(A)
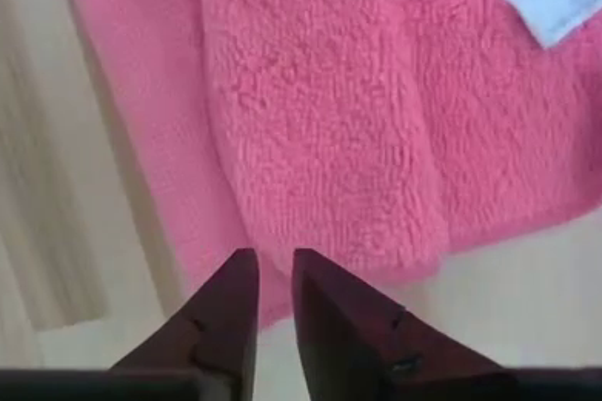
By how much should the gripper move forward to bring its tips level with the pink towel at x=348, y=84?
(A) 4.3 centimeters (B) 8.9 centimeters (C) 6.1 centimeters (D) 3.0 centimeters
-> A
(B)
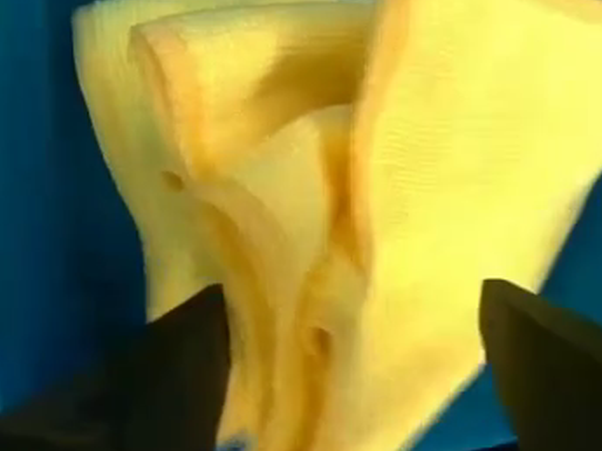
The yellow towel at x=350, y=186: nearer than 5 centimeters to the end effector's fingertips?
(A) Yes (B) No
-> A
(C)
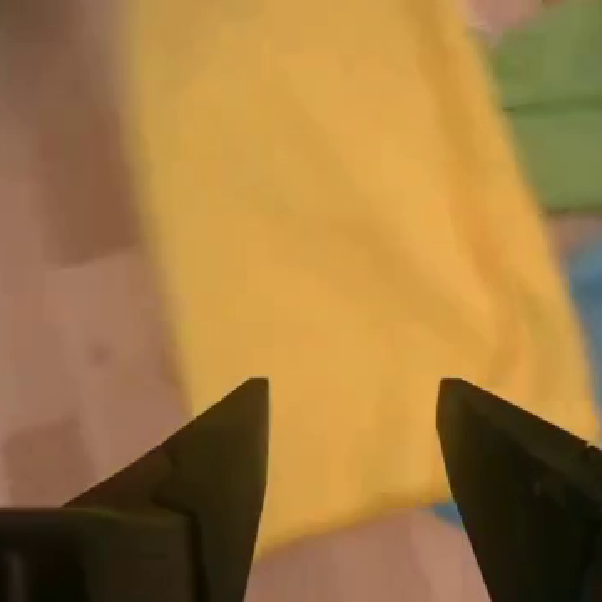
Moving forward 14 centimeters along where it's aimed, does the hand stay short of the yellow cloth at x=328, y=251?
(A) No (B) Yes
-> B
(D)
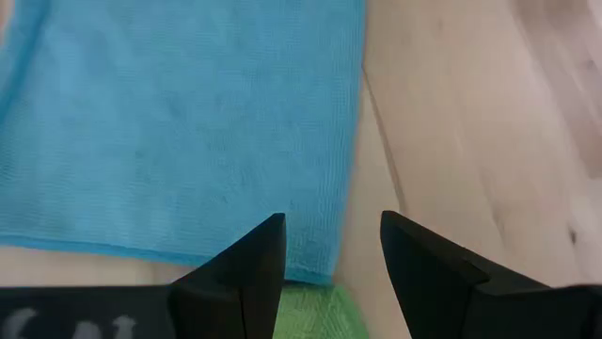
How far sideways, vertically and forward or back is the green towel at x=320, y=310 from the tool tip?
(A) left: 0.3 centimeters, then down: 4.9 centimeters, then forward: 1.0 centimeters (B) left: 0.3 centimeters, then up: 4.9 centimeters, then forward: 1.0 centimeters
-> A
